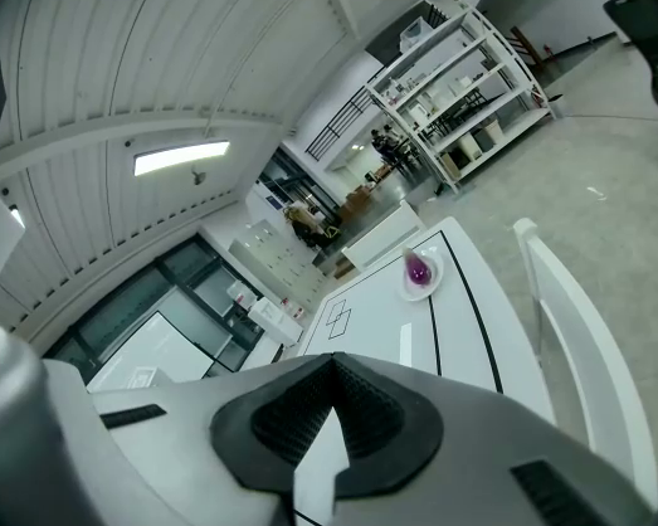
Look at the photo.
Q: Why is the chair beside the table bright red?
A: It isn't red; the chair is white.
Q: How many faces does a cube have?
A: Six
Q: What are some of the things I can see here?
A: Gripper, white table, dish, purple item, white chair, shelves, ceiling light, cabinets
Q: So how far is the eggplant at pixel (415, 272) from the spot at (245, 254)?
A: Around 2.88 m
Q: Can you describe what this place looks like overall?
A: It is a large indoor workspace seen at a tilt, with a ribbed pale ceiling, bright lights and a grey floor. A gripper with dark jaws reaches toward a white table marked with black lines, where a purple item sits on a small white dish. Shelving, cabinets and dark-framed windows fill the background.
Q: The eggplant at pixel (415, 272) and the spot at (378, 244): which of them is farther from the lens?
A: The spot at (378, 244)
